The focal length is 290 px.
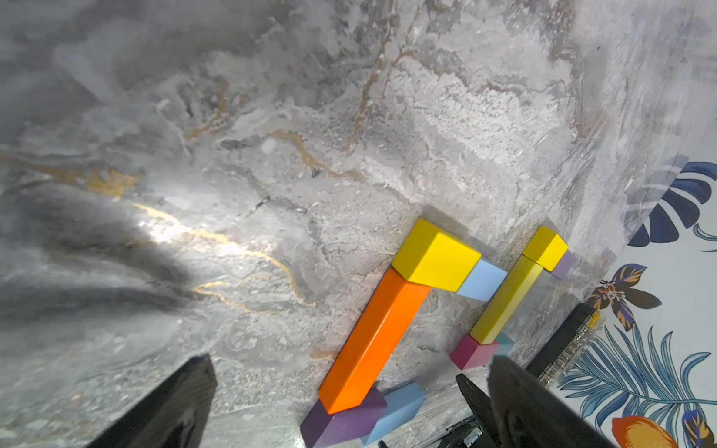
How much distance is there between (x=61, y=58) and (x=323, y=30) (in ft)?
0.212

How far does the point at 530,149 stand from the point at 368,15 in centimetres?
15.3

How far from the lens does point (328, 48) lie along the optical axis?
3.57 inches

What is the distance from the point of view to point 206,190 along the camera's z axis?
9.1cm

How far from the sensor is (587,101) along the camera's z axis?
0.698 feet

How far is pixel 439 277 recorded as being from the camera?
173mm

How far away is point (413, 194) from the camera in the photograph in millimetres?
149

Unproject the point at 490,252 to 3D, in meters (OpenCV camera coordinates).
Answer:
(0.105, 0.021, 0.238)

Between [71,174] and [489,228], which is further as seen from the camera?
[489,228]

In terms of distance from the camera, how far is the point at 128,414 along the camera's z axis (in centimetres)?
6.9

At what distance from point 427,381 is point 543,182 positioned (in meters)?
0.200

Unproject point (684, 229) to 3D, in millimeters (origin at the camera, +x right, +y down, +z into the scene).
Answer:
(665, 9, 616)

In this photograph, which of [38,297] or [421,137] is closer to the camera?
[38,297]

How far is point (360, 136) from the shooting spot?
11.3 cm

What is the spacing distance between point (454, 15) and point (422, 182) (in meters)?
0.067

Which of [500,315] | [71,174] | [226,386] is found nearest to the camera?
[71,174]

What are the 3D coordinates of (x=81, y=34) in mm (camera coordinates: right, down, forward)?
(-61, -39, 60)

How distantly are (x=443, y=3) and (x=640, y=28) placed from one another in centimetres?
20.7

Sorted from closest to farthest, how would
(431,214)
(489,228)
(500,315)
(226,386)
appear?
1. (226,386)
2. (431,214)
3. (489,228)
4. (500,315)

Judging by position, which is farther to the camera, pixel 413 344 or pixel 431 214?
pixel 413 344

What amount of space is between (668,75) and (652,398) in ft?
2.001

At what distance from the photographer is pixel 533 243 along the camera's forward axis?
0.274m

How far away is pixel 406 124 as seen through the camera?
12.4 centimetres
